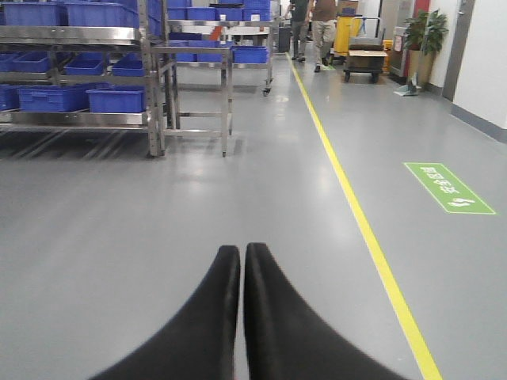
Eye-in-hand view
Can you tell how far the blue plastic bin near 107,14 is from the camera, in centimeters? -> Around 240.5 cm.
